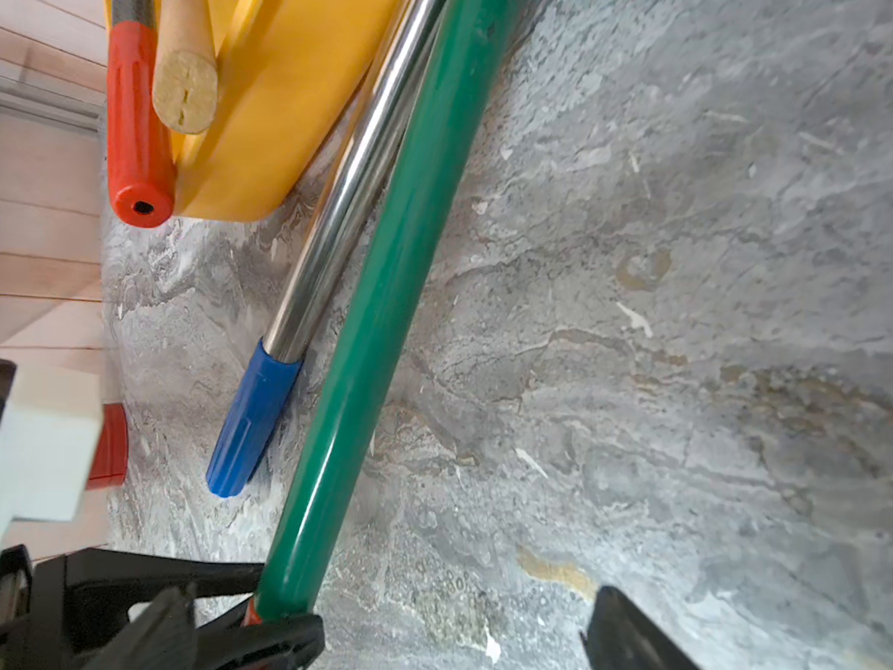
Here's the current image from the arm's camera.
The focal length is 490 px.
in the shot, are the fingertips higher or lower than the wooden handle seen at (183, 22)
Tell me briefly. The fingertips are lower in the shot.
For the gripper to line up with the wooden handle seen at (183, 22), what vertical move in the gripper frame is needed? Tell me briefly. Approximately 10.5 centimetres up.
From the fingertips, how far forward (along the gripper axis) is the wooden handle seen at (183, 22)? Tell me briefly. Approximately 15.0 centimetres.
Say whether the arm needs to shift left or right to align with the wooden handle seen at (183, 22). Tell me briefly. Left.
